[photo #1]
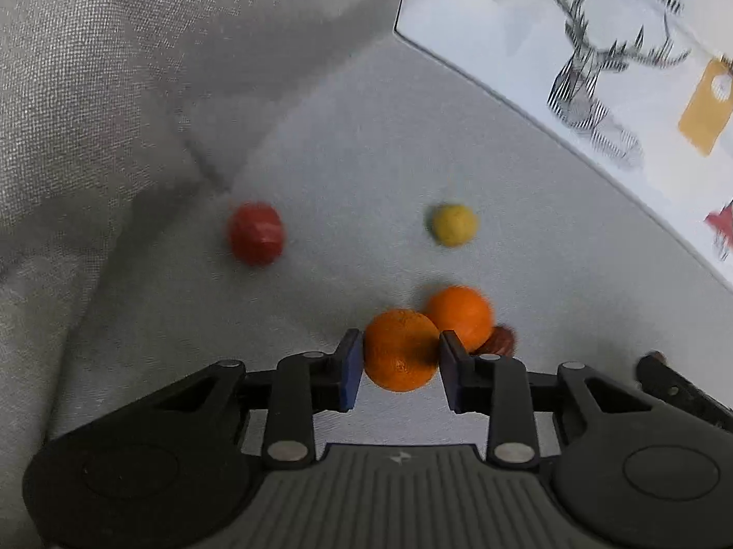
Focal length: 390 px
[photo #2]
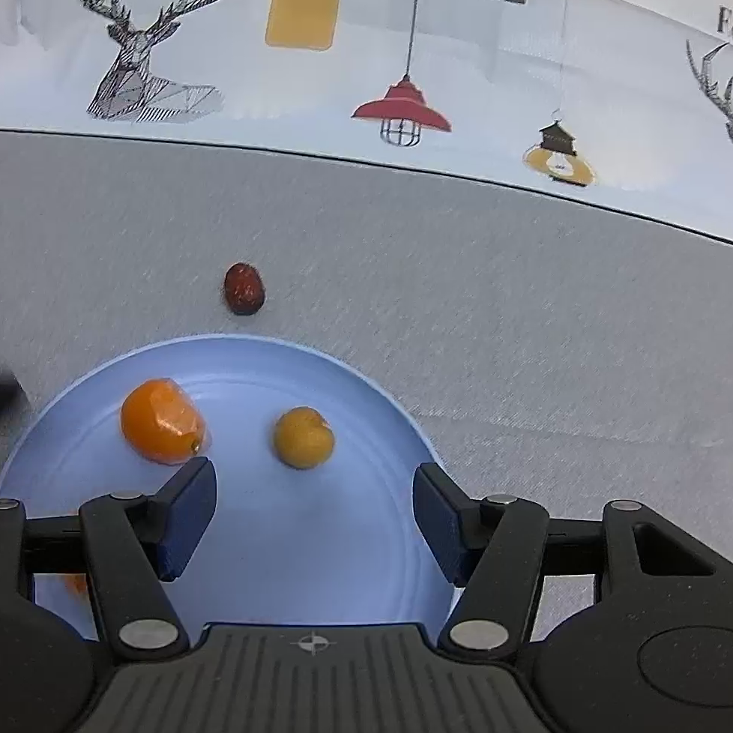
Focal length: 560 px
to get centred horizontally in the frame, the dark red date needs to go right.
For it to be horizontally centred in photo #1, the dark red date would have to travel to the left.
